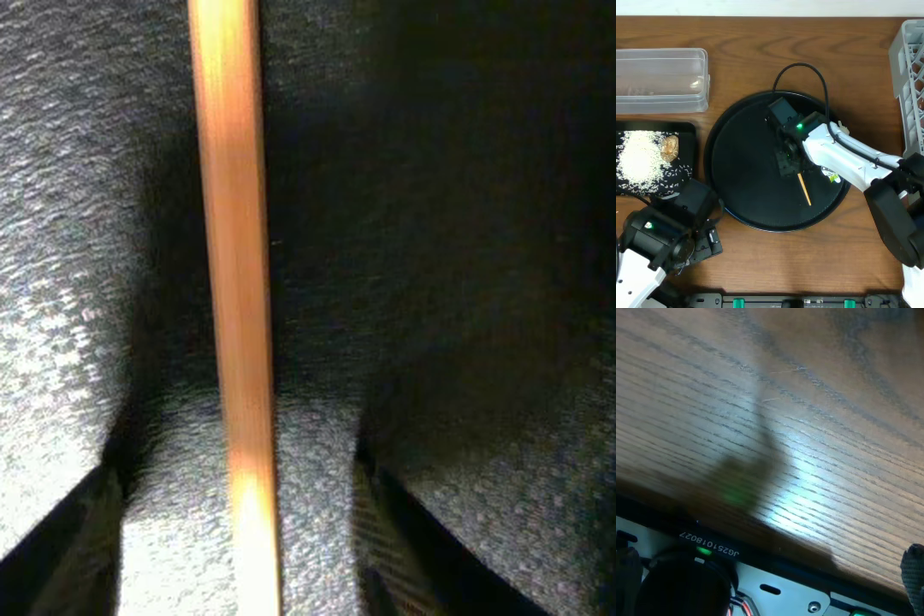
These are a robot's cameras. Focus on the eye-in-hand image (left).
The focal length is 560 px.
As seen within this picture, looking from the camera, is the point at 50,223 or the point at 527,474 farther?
the point at 527,474

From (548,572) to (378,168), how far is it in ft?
0.268

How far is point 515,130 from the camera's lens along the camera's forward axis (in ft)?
0.269

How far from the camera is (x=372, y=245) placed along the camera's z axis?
85 millimetres

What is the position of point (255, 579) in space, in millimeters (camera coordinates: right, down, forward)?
(-10, 50, 103)

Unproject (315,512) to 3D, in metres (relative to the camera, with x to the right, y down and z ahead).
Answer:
(0.001, 0.037, 0.101)

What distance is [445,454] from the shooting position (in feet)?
0.324

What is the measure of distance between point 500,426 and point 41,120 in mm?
87

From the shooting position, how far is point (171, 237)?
8.2 cm

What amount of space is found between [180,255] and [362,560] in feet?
0.198

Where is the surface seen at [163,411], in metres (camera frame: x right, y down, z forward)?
(-0.024, 0.017, 0.091)

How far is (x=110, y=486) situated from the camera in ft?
0.282

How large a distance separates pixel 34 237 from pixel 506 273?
0.072m

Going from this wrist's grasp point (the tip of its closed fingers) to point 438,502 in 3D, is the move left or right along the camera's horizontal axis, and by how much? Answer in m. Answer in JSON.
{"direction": "right", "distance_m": 0.035}

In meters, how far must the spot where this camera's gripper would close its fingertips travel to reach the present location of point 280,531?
0.012

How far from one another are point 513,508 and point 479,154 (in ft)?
0.205

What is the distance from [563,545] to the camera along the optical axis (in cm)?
10.7

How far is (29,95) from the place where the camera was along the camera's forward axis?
0.240 ft

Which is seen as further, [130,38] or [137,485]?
[137,485]

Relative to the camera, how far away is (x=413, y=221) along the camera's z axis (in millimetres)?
85

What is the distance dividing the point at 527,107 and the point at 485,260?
0.073 ft

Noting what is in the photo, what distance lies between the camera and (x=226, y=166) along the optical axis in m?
0.078

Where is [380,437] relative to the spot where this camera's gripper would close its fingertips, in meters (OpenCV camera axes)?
(0.024, -0.012, 0.002)
